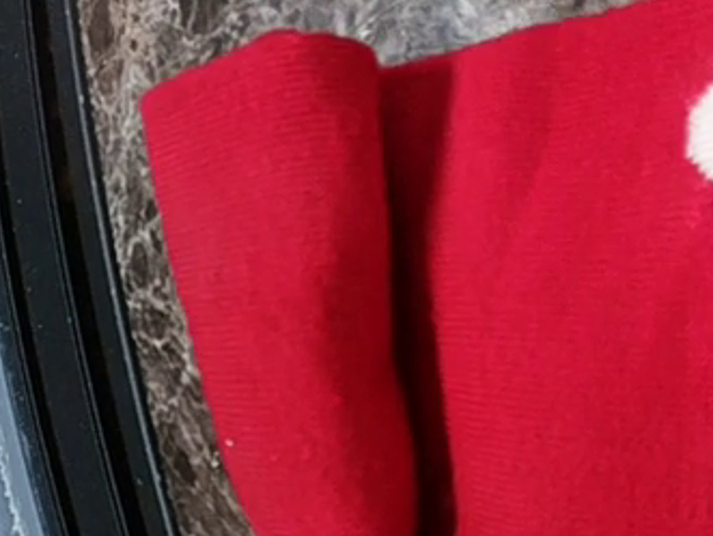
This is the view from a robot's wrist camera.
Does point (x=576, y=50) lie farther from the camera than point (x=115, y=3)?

no

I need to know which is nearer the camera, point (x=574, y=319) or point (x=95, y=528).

point (x=574, y=319)

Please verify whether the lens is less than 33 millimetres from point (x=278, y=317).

no

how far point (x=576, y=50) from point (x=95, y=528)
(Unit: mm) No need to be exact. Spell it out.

one hundred thirty-three millimetres

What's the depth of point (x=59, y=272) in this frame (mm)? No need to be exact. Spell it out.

one hundred forty-three millimetres

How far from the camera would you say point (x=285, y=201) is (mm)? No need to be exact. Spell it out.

seventy millimetres

